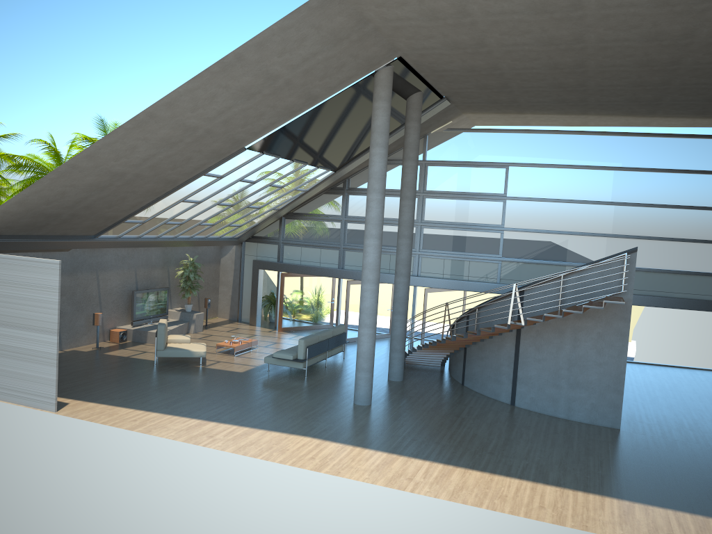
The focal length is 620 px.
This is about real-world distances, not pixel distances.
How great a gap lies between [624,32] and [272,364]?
10.8m

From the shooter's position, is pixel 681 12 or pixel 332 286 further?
pixel 332 286

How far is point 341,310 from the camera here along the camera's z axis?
2646cm

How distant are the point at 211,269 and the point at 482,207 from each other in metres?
9.86

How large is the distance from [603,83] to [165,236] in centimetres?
1196

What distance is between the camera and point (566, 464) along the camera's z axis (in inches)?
402

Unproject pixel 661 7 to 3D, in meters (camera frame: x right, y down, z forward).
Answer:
(4.39, -3.73, 8.86)

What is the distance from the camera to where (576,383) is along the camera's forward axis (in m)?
12.6

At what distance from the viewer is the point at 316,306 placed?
21366 millimetres

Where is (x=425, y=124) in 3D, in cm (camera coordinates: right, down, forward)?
(197, -403, 1740)

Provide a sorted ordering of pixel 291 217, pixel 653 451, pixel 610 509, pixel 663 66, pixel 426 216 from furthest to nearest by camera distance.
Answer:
pixel 291 217, pixel 426 216, pixel 663 66, pixel 653 451, pixel 610 509

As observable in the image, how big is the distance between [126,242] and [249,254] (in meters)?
5.99

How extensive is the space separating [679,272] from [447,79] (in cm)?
862

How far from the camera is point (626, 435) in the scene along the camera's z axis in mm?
11907

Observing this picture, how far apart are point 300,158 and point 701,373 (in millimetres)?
13223

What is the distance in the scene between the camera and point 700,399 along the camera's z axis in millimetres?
15056

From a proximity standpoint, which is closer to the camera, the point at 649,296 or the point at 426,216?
the point at 649,296

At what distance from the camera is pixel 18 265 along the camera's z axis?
11321mm

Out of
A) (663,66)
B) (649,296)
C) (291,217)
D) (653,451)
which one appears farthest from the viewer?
(291,217)

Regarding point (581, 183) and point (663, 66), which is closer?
point (663, 66)

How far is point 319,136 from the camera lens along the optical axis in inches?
577

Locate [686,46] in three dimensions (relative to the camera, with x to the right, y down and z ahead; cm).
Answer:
(565, -377, 1053)

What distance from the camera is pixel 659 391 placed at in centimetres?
1564
